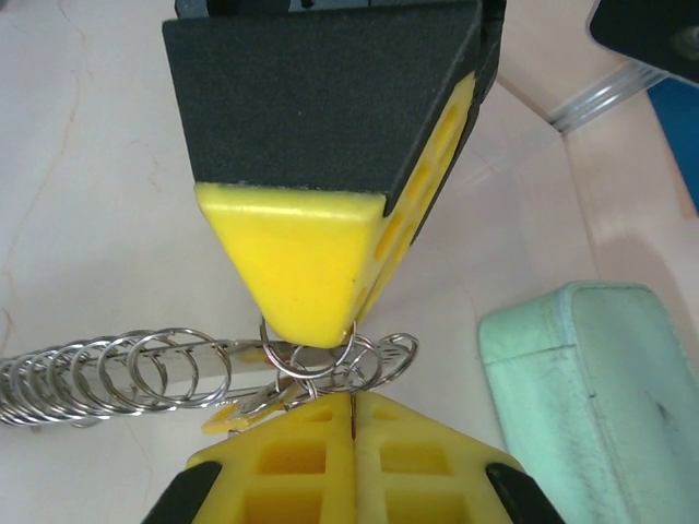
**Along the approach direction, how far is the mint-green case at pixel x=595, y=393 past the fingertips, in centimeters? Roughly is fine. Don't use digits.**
eighteen centimetres

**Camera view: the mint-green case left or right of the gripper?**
right

